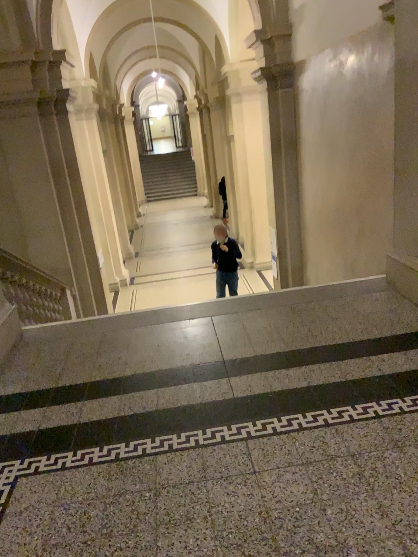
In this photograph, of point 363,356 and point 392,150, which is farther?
point 392,150

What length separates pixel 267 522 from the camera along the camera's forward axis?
63.7 inches

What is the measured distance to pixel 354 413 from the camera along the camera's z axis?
213 centimetres

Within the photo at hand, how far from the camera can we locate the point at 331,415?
214cm

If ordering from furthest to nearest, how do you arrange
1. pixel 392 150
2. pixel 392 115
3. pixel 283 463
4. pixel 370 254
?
pixel 370 254, pixel 392 115, pixel 392 150, pixel 283 463

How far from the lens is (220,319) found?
3.34m

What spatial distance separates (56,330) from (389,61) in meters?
3.51

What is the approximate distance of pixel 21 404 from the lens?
2551 mm

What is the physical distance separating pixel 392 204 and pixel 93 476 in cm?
307

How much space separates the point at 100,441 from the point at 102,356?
90 cm

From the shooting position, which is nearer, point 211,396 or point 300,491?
point 300,491

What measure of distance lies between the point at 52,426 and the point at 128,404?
1.27 ft

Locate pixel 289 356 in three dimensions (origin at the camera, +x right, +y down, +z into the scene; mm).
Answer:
(480, 498, 2725)

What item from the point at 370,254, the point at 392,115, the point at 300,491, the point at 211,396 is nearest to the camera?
the point at 300,491

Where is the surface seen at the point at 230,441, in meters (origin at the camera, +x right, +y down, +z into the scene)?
(0.10, 0.76, 2.07)

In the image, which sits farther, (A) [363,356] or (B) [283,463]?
(A) [363,356]

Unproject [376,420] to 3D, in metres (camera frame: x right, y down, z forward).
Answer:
(0.76, 0.66, 2.08)

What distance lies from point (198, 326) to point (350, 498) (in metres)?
1.75

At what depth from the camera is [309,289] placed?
369cm

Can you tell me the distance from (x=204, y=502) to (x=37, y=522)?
0.64 meters

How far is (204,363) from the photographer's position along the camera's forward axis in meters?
2.78

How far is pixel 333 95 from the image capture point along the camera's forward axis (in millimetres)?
4961

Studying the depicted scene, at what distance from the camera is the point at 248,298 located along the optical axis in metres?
3.63
